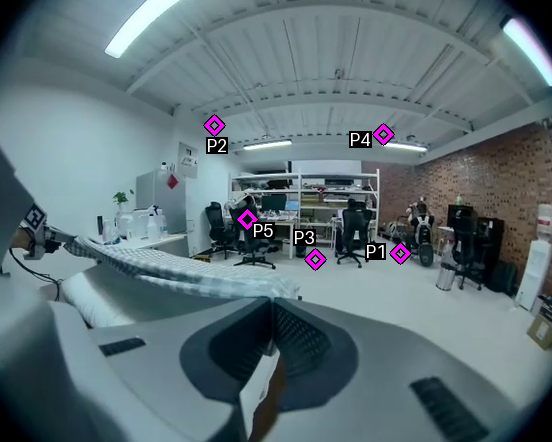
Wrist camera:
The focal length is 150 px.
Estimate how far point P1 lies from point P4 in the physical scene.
2.85 metres

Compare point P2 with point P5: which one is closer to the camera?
Point P5

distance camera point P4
2.73 metres

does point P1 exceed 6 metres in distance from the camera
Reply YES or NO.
NO

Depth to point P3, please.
2.67 metres

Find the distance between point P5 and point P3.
1.54 metres

